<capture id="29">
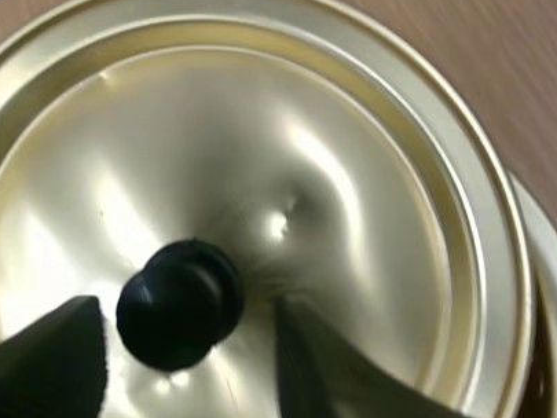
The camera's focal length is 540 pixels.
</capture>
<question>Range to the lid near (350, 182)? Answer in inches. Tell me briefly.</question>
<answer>It's 5.8 inches away.</answer>
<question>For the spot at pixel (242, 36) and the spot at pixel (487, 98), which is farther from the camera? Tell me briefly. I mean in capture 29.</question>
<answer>That's the spot at pixel (487, 98).</answer>
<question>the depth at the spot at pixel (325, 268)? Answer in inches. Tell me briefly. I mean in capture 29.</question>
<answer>Roughly 5.8 inches from the viewpoint.</answer>
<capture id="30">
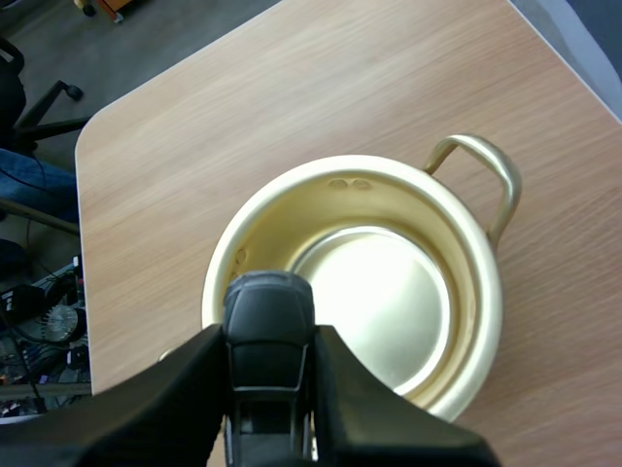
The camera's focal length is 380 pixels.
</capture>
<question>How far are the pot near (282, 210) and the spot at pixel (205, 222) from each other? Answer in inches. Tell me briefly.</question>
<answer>Estimated: 4.7 inches.</answer>
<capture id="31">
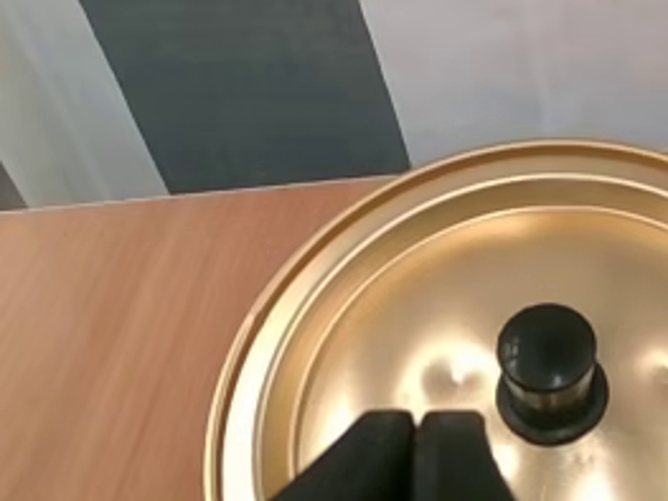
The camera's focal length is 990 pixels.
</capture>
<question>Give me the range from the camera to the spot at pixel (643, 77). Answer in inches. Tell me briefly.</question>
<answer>Roughly 16.5 inches.</answer>
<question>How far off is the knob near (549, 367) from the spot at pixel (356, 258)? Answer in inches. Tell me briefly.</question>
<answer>Roughly 3.2 inches.</answer>
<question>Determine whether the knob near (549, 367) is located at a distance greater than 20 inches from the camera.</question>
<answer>nope</answer>
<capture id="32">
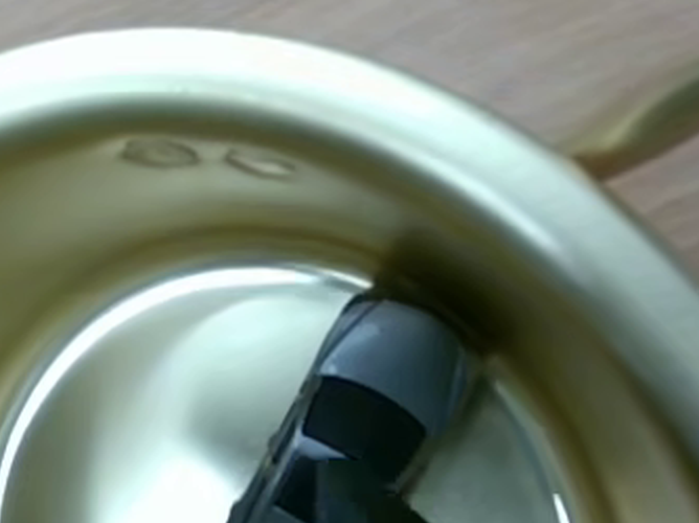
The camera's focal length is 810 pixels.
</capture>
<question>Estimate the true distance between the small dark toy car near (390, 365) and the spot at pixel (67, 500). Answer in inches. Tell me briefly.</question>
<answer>roughly 3.1 inches</answer>
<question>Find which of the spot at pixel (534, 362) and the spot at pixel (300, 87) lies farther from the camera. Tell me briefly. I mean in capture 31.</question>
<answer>I think the spot at pixel (300, 87).</answer>
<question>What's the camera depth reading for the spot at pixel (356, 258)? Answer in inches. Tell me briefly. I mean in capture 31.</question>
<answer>Close to 11.3 inches.</answer>
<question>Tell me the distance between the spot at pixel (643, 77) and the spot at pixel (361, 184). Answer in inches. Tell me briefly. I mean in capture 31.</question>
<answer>Close to 5.4 inches.</answer>
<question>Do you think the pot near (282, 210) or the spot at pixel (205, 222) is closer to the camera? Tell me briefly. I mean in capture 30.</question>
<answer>The pot near (282, 210) is the nearer one.</answer>
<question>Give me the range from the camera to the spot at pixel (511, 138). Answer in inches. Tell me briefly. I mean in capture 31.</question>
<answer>It's about 19.0 inches away.</answer>
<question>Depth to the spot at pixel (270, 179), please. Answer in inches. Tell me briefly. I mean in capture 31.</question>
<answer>Maybe 22.7 inches.</answer>
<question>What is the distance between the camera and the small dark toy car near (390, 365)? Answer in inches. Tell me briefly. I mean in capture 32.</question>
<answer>Roughly 5.2 inches.</answer>
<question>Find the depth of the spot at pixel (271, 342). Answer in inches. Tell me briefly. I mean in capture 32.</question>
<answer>Somewhere near 6.2 inches.</answer>
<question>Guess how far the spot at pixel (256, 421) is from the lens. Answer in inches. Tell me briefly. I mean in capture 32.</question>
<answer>Approximately 6.2 inches.</answer>
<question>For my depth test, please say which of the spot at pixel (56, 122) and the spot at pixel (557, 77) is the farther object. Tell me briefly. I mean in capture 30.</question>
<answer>My answer is the spot at pixel (56, 122).</answer>
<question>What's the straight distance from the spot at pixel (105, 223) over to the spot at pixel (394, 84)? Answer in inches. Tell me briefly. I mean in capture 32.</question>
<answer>About 2.5 inches apart.</answer>
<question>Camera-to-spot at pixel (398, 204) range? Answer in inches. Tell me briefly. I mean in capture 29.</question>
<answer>The camera is 5.7 inches from the spot at pixel (398, 204).</answer>
